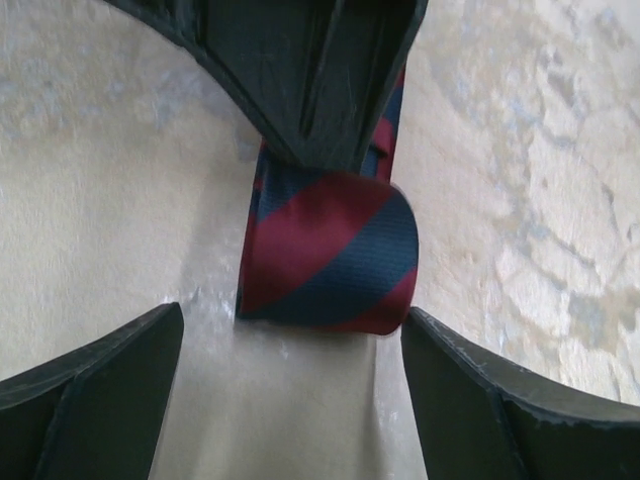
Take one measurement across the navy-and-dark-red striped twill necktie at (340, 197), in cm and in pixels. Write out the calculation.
True size ≈ 4.7 cm
Edges: (253, 190), (407, 204)
Size in pixels = sqrt((407 - 253)^2 + (204 - 190)^2) = 155 px
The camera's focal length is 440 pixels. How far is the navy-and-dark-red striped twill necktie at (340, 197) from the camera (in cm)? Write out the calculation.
Depth = focal length * true size / size in pixels = 440 * 4.7 / 155 = 13.3 cm
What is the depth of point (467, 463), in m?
0.087
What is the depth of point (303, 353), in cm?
16.0
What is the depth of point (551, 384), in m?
0.084
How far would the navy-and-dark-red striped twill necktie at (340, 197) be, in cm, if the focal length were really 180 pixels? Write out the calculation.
Depth = focal length * true size / size in pixels = 180 * 4.7 / 155 = 5.5 cm
